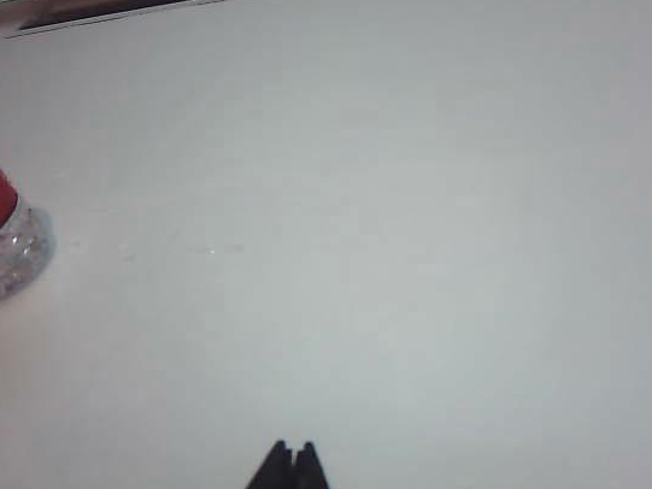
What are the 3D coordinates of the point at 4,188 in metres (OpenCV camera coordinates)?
(-0.167, -0.029, 0.293)

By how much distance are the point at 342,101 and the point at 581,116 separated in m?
0.150

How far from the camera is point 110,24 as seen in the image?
1.976 feet

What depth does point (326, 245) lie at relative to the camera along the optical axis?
0.902ft

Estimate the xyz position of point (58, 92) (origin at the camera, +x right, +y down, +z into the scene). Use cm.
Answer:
(-23.6, -13.5, 49.8)

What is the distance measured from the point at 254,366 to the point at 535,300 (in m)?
0.120

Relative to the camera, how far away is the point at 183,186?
1.124 feet

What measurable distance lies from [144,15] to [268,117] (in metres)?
0.312

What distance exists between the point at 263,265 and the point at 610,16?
0.977 feet

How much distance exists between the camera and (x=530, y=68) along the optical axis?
0.349 m

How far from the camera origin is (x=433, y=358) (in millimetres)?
214

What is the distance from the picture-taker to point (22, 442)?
23.0cm

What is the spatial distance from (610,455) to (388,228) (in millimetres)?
139

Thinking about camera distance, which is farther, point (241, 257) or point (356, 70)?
point (356, 70)

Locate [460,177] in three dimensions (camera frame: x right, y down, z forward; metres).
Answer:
(0.072, -0.035, 0.288)

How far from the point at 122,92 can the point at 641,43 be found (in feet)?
1.273

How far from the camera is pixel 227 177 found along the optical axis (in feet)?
1.111

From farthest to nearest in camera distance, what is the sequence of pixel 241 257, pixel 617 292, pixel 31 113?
1. pixel 31 113
2. pixel 241 257
3. pixel 617 292

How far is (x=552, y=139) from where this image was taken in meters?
0.293

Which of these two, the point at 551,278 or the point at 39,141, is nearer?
the point at 551,278

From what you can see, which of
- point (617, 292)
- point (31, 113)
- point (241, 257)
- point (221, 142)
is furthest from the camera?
point (31, 113)

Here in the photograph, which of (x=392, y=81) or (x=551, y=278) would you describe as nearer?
(x=551, y=278)

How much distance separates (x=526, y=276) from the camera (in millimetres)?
232
